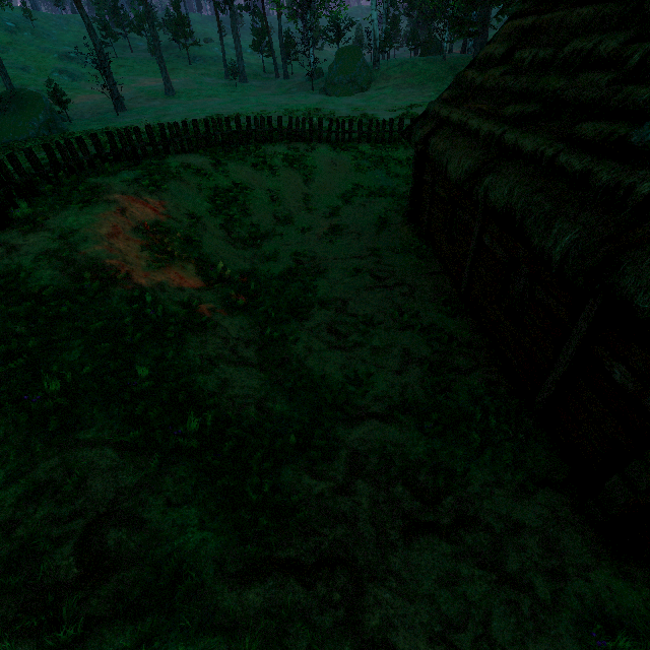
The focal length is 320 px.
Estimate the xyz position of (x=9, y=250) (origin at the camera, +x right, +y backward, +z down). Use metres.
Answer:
(-7.58, -7.81, -1.79)

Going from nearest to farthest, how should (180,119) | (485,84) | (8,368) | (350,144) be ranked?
(8,368), (485,84), (350,144), (180,119)

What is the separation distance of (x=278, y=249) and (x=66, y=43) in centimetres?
8508

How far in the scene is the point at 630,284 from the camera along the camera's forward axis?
3809 millimetres

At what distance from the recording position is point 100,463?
4.58m

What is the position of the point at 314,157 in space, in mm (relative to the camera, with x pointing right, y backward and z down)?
(-592, -18047, -9277)

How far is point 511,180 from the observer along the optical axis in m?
6.23

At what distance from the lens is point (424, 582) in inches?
168

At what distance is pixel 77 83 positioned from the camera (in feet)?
168

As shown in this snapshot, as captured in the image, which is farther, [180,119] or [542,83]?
[180,119]

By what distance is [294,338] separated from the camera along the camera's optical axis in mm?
8391

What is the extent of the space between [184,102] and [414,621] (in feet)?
182

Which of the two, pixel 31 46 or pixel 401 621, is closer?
pixel 401 621

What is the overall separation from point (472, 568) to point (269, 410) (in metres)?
4.06

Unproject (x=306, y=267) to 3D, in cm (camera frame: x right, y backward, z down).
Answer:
(-66, -1135, -200)

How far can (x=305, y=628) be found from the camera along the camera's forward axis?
358 centimetres

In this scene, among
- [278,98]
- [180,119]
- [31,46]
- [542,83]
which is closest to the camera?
[542,83]

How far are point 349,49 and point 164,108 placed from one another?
24867 millimetres

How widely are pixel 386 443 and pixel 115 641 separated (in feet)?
14.4

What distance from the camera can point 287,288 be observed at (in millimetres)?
10289

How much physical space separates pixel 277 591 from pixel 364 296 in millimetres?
7383

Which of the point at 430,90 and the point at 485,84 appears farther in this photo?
the point at 430,90

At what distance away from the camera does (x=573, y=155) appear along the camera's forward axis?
17.0 ft
